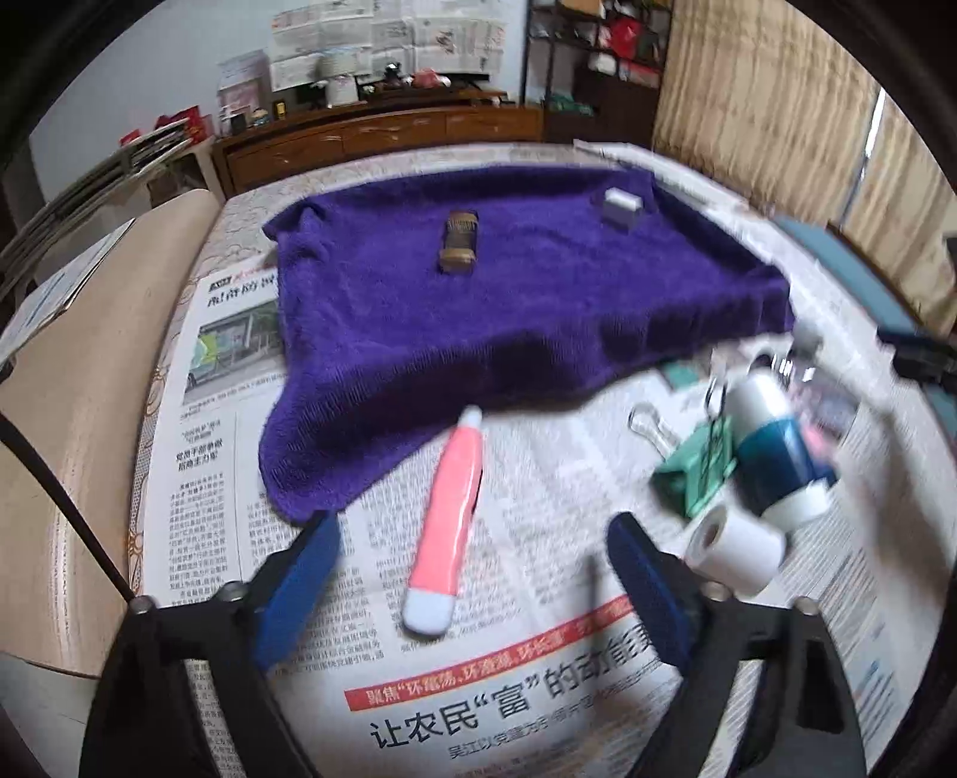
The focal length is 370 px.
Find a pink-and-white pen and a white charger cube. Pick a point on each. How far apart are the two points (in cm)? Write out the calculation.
Pink-and-white pen: at (446, 527), depth ≈ 11.9 cm
White charger cube: at (622, 208), depth ≈ 25.3 cm
Gap in the image plane ≈ 24.9 cm
Depth gap = 25.3 − 11.9 = 13.4 cm
Total distance = √(gap in the image plane² + depth gap²) = √(24.9² + 13.4²) = 28.3 cm
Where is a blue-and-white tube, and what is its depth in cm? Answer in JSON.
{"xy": [772, 455], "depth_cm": 11.9}
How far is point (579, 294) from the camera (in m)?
0.206
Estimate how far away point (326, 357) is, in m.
0.129
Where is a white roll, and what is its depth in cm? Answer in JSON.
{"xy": [736, 554], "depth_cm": 9.7}
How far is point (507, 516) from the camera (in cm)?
13.3
